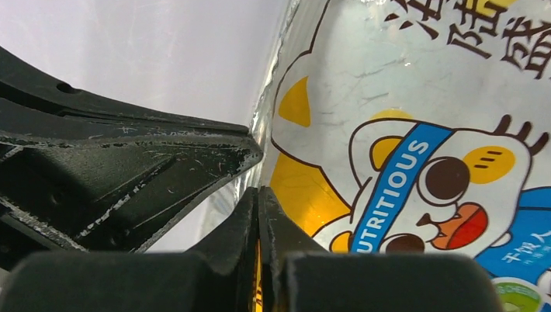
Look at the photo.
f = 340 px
> Tell me the distance from the viewpoint to the point at (448,161).
0.17 meters
> Of the point at (105,151) and the point at (168,24), which is a longer way from the camera?
the point at (168,24)
> need distance the point at (168,24) to the point at (95,285)
0.56 meters
> Camera distance of the point at (95,285)?
0.03 meters
> Please report the distance between the lens and the point at (345,154).
0.17 meters
> Checking: how far is the point at (345,154) from the point at (105,151)?
0.11 meters
